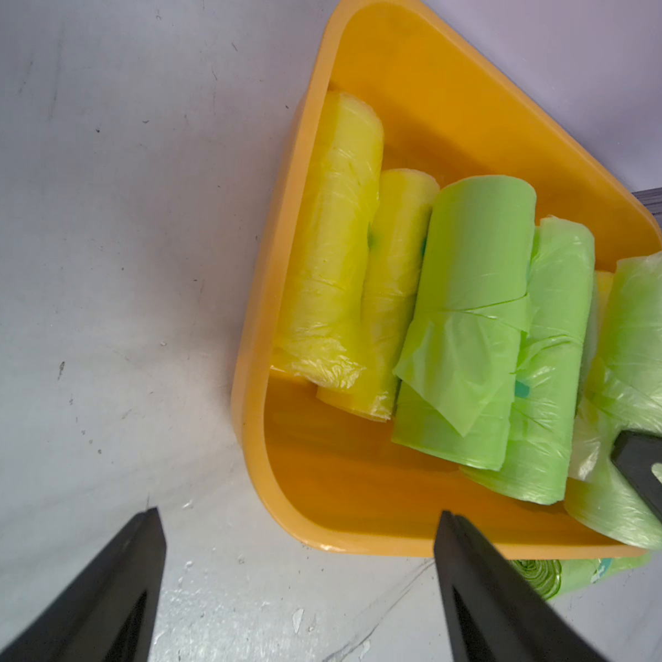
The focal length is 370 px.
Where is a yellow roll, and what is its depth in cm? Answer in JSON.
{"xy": [409, 189], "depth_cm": 20.7}
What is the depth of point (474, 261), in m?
0.172
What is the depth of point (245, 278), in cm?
20.7
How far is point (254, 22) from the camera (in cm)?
22.1
